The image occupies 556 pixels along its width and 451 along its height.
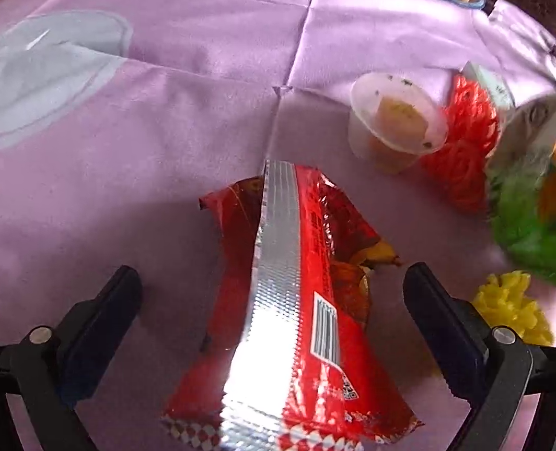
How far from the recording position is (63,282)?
105 mm

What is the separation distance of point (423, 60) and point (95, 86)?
253 millimetres

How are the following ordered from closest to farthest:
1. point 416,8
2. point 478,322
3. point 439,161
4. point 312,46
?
1. point 478,322
2. point 439,161
3. point 312,46
4. point 416,8

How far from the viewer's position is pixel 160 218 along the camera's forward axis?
12.6 centimetres

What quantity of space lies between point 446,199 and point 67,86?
0.748 feet

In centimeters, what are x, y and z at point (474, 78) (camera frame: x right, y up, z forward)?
(16.3, 11.3, 20.6)

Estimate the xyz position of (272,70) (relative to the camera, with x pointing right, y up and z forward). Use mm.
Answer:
(-3, 95, 181)

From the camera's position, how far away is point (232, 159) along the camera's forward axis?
146mm

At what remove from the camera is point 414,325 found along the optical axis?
127 mm

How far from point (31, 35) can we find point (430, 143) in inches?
11.28

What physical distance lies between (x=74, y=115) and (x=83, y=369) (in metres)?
0.13

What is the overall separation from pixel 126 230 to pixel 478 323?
128mm

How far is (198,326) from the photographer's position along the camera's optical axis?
0.11 m

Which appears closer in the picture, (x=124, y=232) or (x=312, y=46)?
(x=124, y=232)

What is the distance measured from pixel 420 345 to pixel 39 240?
167mm

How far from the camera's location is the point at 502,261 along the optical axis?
0.496 ft

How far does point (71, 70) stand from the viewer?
152mm

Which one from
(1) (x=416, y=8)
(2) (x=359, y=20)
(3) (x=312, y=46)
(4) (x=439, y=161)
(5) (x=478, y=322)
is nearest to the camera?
(5) (x=478, y=322)

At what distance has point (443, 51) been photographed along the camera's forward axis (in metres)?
0.25

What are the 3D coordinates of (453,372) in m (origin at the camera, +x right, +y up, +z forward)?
(0.048, -0.042, 0.073)

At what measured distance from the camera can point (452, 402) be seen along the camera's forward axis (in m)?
0.11

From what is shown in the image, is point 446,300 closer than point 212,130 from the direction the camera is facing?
Yes
